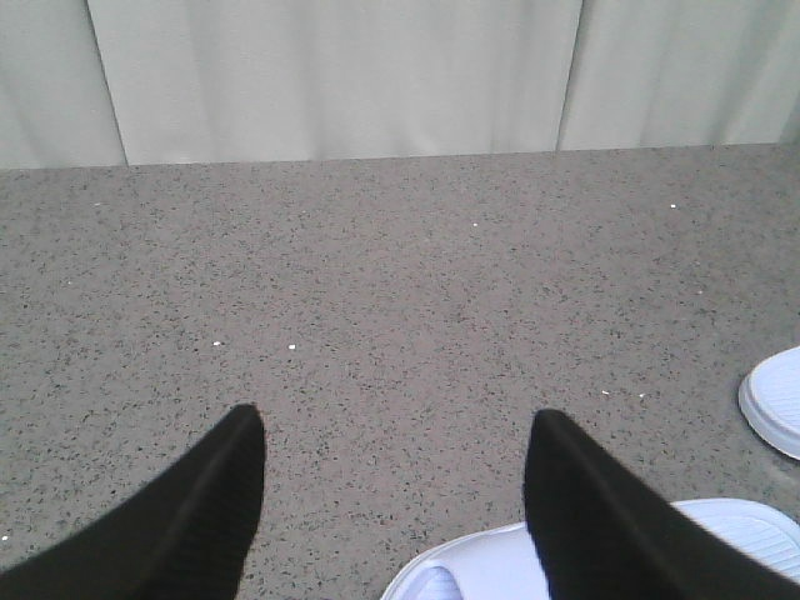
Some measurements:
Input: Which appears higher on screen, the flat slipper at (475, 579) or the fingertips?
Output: The fingertips
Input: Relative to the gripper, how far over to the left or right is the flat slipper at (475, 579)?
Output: Right: 37 mm
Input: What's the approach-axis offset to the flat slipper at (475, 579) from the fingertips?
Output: 125 mm
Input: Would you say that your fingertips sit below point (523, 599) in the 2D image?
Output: No
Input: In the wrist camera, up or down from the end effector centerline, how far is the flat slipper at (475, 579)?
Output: Down: 164 mm
